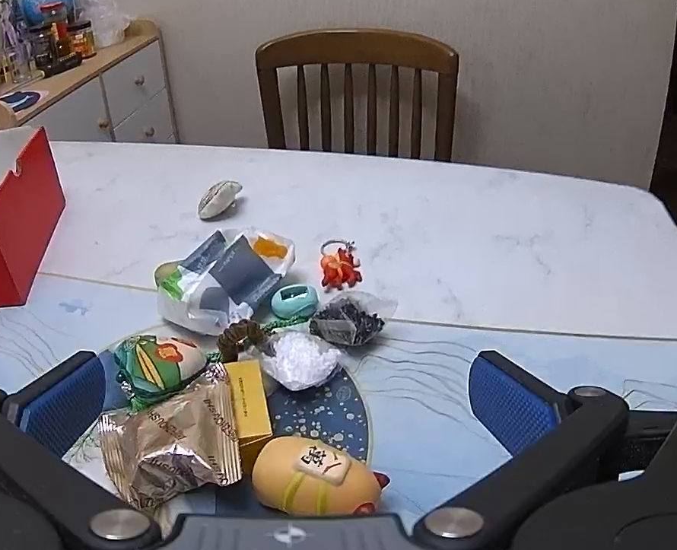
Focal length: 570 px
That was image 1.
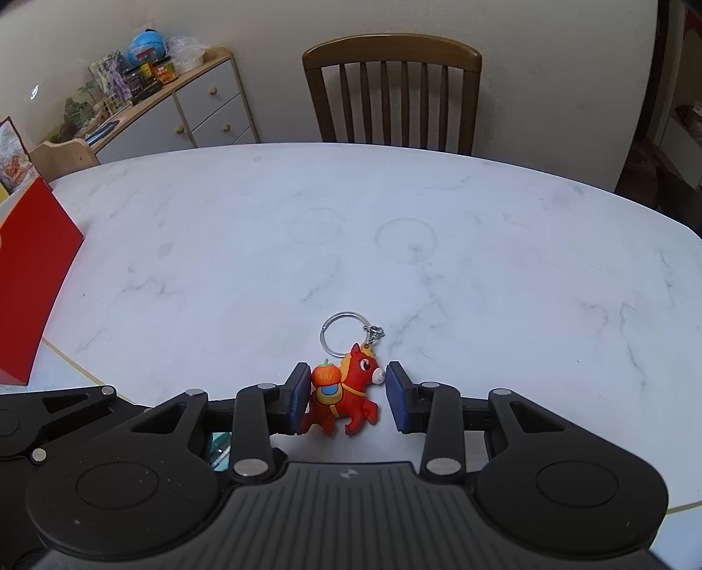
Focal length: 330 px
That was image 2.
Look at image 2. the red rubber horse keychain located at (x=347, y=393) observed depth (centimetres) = 15.1
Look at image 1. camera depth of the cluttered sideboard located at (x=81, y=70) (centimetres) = 110.2
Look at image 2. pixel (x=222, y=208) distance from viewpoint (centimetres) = 29.1
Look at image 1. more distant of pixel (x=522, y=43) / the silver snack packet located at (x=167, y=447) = pixel (x=522, y=43)
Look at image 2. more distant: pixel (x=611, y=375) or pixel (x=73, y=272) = pixel (x=73, y=272)
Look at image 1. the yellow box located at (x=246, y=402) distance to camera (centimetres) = 37.3
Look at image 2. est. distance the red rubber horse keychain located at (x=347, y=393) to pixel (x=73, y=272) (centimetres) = 35.2
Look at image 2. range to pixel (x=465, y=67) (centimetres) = 59.2
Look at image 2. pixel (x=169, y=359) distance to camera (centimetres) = 20.0
